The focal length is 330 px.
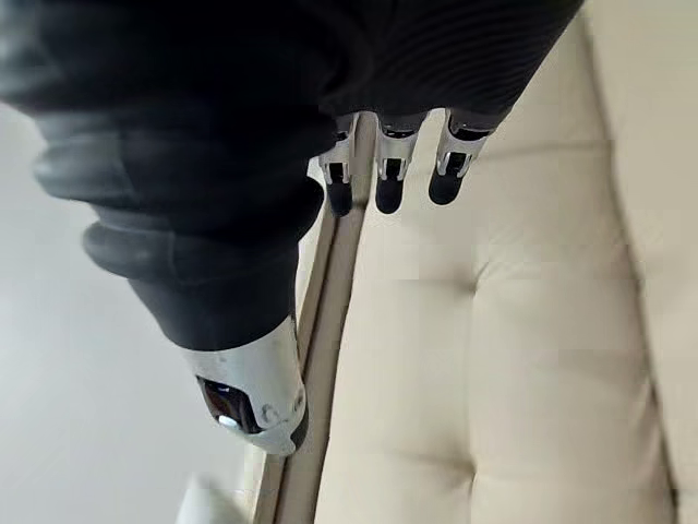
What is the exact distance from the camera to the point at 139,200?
4.8cm

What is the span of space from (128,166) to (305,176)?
0.094ft

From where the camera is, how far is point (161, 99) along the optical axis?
4.1 centimetres

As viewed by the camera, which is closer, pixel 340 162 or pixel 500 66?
pixel 500 66

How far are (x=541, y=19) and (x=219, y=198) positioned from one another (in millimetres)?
71

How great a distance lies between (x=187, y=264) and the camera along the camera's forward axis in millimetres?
53

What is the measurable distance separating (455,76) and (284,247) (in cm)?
5.4

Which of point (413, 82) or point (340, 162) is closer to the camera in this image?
point (413, 82)

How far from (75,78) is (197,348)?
0.152ft

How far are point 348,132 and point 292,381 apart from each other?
0.114m

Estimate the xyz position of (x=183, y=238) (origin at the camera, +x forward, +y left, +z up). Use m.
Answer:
(0.052, 0.025, 0.006)

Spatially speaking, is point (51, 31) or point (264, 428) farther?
point (264, 428)

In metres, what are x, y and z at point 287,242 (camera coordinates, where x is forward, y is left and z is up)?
(0.063, 0.010, 0.006)

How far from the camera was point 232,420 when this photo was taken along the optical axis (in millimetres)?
75

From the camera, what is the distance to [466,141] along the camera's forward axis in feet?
0.456

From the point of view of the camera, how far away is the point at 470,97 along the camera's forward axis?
0.083 meters

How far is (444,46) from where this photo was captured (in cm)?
6.7

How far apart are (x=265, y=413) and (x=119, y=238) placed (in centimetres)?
4.6

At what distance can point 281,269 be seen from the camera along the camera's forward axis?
2.57 inches

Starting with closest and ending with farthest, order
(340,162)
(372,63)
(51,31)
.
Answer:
1. (51,31)
2. (372,63)
3. (340,162)

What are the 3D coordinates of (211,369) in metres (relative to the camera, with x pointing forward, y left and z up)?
(0.068, 0.027, -0.019)

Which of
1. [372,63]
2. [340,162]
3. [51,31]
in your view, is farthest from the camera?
[340,162]

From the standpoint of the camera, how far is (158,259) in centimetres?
5.3
